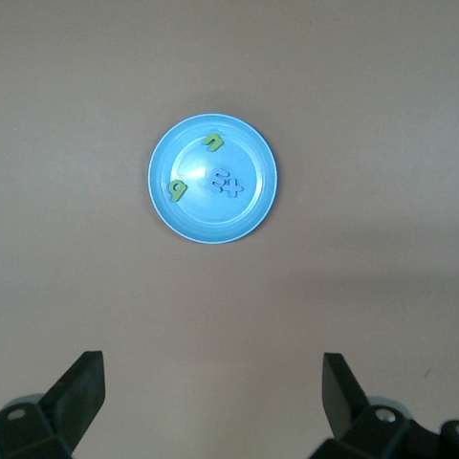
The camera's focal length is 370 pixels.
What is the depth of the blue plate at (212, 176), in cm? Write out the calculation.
True span ≈ 19.8 cm
Edge pixels: (212, 114), (212, 243)
Span in pixels = 243 - 114 = 129 px
Distance from the camera = focal length × true span / span in pixels = 370 × 19.8 / 129 = 56.8 cm
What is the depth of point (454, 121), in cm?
57.8
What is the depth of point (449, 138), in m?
0.58
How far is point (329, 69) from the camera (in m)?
0.57
